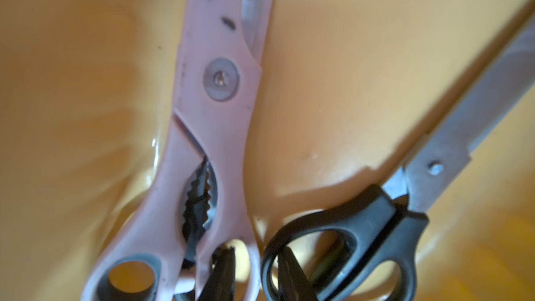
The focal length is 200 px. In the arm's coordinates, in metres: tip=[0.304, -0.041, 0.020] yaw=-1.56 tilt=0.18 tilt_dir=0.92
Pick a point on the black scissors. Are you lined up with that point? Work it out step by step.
Black scissors: pixel (380, 222)
Going straight down, the gripper lands at: (256, 256)
Gap right in the picture ≈ 0.052 m
Gap up in the picture ≈ 0.022 m
Picture right, in the arm's axes = (cos(yaw), sin(yaw)) = (cos(-1.56), sin(-1.56)) = (0.011, -1.000)
Picture up, in the arm's axes = (-sin(yaw), cos(yaw)) = (1.000, 0.011)
Move = gap right * picture right + gap up * picture up = 0.052 * (0.011, -1.000) + 0.022 * (1.000, 0.011) = (0.023, -0.052) m
New position = tip + move = (0.304, -0.041) + (0.023, -0.052) = (0.327, -0.093) m
Distance to move = sqrt(0.023^2 + (-0.052)^2) = 0.057 m
Lined up (within 0.02 m)? 0.057 >= 0.02, so no
